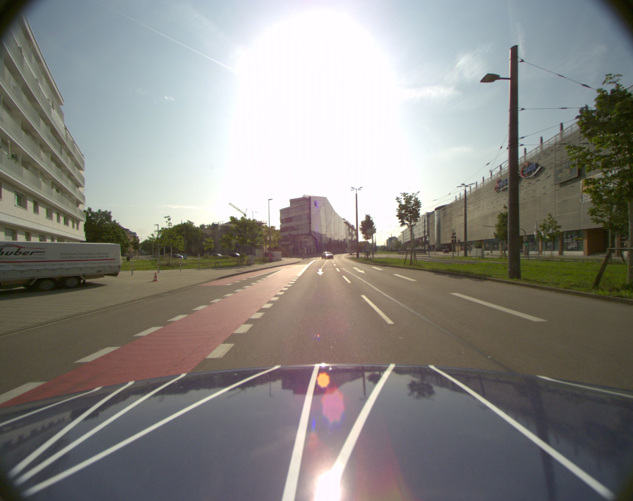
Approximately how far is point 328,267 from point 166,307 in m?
15.6

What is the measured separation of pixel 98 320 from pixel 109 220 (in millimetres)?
61980

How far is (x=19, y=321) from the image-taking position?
5992 millimetres

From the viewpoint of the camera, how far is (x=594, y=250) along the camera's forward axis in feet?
123

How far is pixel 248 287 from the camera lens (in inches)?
440

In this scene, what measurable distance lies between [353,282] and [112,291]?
11.3 metres

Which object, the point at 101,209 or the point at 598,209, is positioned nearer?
the point at 598,209

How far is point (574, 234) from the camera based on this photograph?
4014 cm

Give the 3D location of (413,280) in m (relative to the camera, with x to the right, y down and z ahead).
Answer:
(4.84, 1.39, 11.26)

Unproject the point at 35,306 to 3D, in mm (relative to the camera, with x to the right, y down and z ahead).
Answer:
(-9397, 1779, 7401)

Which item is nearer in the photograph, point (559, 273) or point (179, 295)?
point (179, 295)

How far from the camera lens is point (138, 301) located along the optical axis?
8567 mm

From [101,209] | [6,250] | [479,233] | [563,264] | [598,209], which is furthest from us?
[479,233]

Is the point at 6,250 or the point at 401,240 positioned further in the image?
the point at 401,240

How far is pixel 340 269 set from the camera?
1918cm

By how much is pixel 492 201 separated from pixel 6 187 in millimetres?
92136

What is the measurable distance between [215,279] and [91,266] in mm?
5636

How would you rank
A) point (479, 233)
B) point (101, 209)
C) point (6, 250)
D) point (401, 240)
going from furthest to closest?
1. point (479, 233)
2. point (401, 240)
3. point (101, 209)
4. point (6, 250)

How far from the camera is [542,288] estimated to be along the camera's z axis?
25.1ft

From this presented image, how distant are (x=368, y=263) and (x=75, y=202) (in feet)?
134

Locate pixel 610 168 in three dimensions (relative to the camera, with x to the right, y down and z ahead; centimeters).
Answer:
(783, -226, 594)

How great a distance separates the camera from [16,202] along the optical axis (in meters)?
17.2

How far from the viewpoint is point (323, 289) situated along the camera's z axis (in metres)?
9.97
